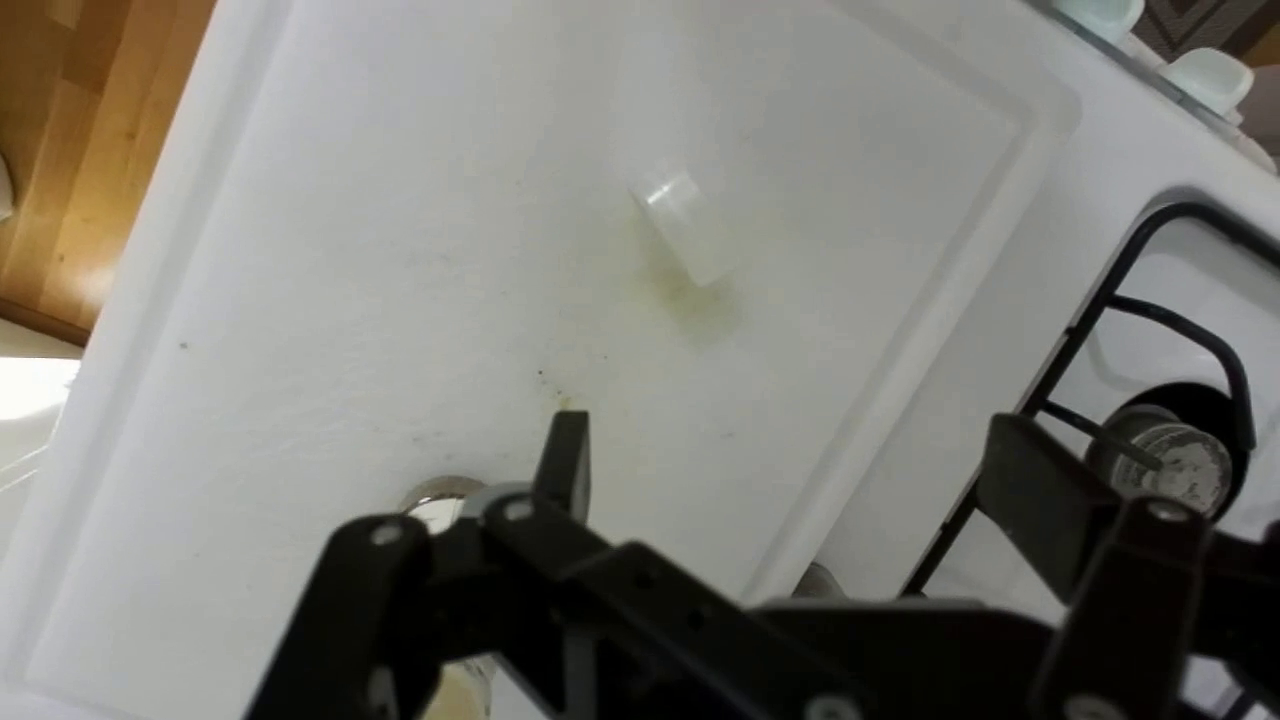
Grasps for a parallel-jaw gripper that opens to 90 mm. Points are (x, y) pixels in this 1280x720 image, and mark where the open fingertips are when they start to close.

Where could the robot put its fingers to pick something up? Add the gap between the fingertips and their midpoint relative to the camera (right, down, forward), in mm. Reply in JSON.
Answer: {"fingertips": [[632, 256], [724, 199]], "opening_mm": 38, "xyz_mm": [11, -47, 259]}

